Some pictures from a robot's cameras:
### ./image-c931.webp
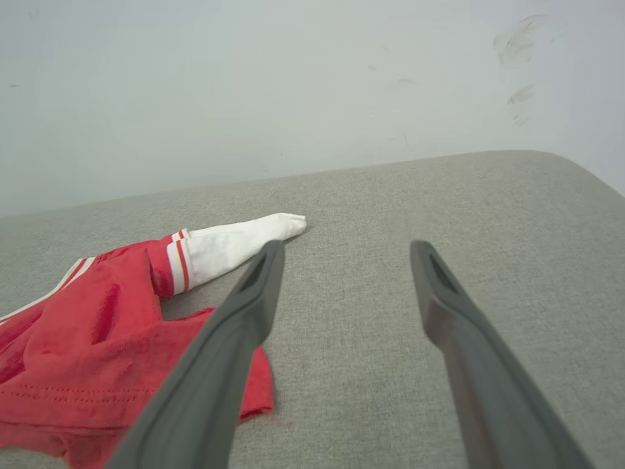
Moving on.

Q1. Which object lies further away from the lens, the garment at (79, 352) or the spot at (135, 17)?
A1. For the garment at (79, 352) versus the spot at (135, 17), the deeper object is the spot at (135, 17).

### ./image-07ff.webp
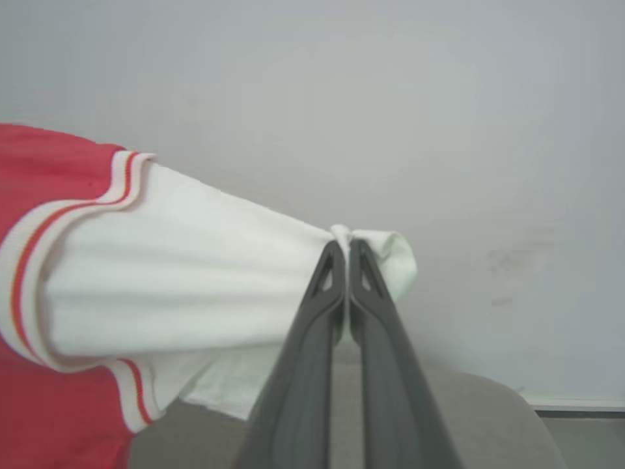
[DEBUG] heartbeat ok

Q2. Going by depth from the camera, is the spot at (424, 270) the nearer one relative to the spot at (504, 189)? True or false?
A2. False

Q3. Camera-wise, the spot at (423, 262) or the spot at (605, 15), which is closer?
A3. Out of the spot at (423, 262) and the spot at (605, 15), closest to the camera is the spot at (605, 15).

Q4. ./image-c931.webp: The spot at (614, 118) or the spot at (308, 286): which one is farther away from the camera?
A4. Depth comparison of the spot at (614, 118) and the spot at (308, 286): the farther is the spot at (614, 118).

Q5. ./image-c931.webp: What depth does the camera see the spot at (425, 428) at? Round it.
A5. Seen from the camera, the spot at (425, 428) lies at a depth of 18 centimeters.

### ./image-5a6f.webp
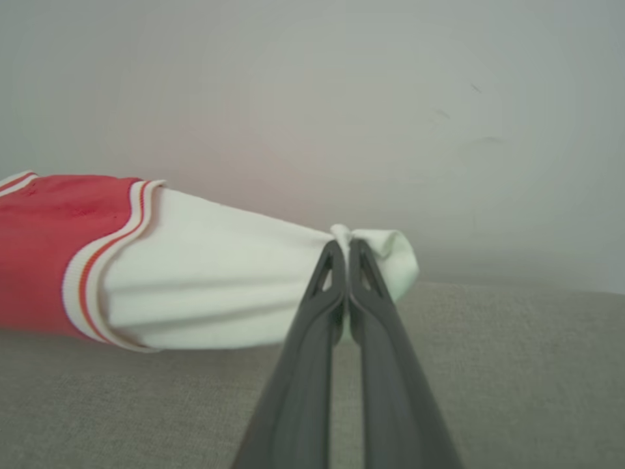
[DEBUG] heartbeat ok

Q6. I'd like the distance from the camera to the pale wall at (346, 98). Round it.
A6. From the lens, the pale wall at (346, 98) is about 30 centimeters away.

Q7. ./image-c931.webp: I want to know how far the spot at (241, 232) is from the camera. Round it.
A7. From where the picture was taken, the spot at (241, 232) is about 31 centimeters away.

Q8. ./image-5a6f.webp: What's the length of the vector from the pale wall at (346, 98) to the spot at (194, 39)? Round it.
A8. The segment joining the pale wall at (346, 98) and the spot at (194, 39) has a length of 14 centimeters.

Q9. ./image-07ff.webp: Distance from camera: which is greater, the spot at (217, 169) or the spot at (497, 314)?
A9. Between the spot at (497, 314) and the spot at (217, 169), the one that lies farther from the camera is the spot at (497, 314).

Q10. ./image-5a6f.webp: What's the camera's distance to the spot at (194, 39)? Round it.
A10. The spot at (194, 39) has a depth from the camera of 29 centimeters.

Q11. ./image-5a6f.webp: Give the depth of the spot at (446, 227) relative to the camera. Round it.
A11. The spot at (446, 227) sits 38 centimeters from the camera.

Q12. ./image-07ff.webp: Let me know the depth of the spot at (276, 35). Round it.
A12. The camera sees the spot at (276, 35) at a depth of 31 centimeters.

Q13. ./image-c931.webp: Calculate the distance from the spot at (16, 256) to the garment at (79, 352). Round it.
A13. The estimated distance from the garment at (79, 352) to the spot at (16, 256) is 31 centimeters.

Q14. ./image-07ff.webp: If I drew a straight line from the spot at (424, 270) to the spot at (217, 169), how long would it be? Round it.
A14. The distance from the spot at (424, 270) to the spot at (217, 169) is 32 centimeters.

